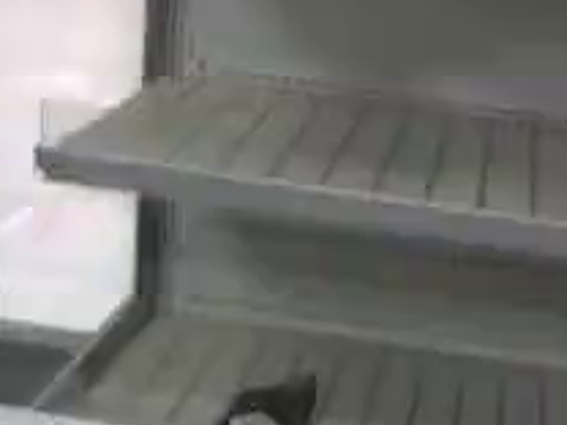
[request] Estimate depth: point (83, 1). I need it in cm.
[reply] 162.8
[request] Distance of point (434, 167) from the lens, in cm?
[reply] 104.5
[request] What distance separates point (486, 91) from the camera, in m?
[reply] 1.267
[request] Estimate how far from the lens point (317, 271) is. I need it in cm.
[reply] 140.4
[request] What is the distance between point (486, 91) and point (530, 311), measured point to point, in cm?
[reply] 34.0
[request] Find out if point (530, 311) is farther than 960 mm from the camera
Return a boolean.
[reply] true
